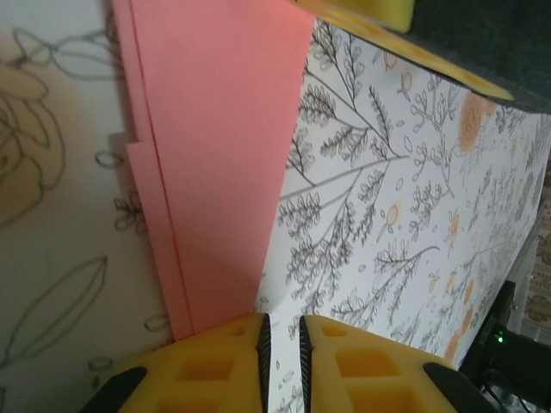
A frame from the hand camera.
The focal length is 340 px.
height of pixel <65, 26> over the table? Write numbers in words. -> zero centimetres
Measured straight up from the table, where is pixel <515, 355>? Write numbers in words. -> three centimetres
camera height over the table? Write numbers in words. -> six centimetres
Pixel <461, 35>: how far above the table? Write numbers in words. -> four centimetres
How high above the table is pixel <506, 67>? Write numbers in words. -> five centimetres
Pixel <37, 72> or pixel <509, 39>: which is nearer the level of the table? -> pixel <37, 72>
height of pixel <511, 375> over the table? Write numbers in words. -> four centimetres
